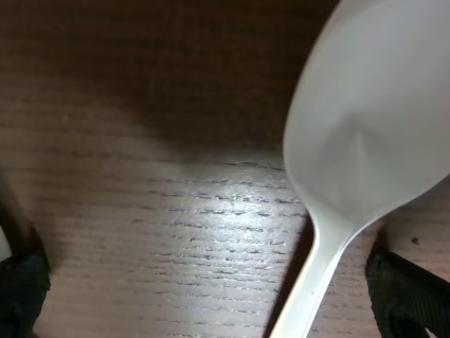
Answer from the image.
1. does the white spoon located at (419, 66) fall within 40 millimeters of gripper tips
Nope
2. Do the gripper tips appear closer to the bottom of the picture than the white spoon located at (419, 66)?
Yep
